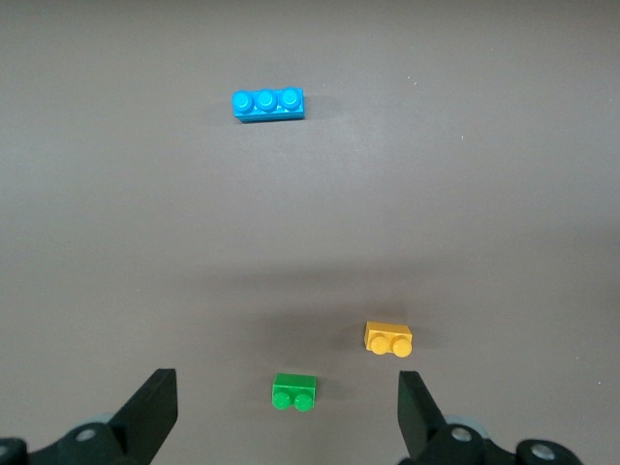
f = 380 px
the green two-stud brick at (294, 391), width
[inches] 2.5
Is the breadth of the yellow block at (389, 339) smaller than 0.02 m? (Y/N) N
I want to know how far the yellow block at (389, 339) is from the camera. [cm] 52.6
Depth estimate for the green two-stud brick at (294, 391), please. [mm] 550
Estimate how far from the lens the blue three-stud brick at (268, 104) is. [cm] 47.9
